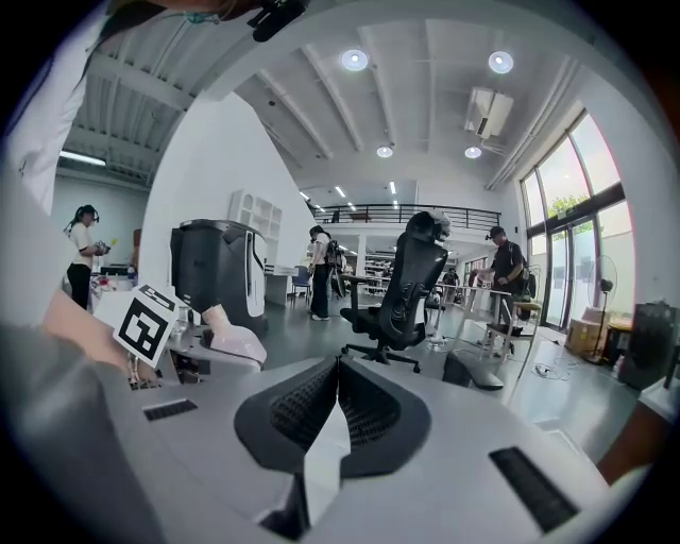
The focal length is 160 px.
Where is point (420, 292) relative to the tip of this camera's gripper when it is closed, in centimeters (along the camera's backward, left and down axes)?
(-79.4, -48.5, 4.4)

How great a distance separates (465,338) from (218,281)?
295.5 centimetres

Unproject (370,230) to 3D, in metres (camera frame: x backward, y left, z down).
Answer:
(-5.717, -1.099, -1.717)

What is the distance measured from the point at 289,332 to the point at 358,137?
655.4 centimetres

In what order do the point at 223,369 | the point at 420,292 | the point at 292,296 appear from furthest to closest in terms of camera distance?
1. the point at 292,296
2. the point at 420,292
3. the point at 223,369

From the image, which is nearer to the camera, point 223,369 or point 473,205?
point 223,369

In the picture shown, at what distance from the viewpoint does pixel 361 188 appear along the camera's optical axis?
6.302 meters

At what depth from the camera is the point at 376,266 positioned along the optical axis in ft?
19.602

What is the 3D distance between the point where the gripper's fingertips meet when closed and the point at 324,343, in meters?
1.622

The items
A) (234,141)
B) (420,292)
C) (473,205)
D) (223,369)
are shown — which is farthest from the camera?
(473,205)

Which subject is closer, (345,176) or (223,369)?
(223,369)

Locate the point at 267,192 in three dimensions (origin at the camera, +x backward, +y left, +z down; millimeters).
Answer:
(-2620, 1355, -1553)

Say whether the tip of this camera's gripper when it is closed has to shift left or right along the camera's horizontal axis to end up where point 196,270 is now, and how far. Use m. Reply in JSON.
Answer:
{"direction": "left", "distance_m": 1.048}

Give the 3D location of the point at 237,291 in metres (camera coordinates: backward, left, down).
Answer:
(-1.151, 0.823, 0.120)

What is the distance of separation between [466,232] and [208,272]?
259.61 inches

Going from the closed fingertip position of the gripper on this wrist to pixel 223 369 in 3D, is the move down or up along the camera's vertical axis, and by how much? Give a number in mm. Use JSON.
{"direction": "down", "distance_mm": 53}

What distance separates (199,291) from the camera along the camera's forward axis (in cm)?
94.3

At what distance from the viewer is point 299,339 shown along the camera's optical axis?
1.605 m

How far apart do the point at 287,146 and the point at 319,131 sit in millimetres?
1288

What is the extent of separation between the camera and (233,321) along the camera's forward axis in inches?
43.68

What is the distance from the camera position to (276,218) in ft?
9.336

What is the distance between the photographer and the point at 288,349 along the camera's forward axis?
136.8 centimetres

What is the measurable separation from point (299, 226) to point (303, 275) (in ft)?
4.009

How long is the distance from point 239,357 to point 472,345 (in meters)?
2.500

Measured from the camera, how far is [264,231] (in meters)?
2.619

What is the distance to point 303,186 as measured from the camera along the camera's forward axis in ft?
21.494
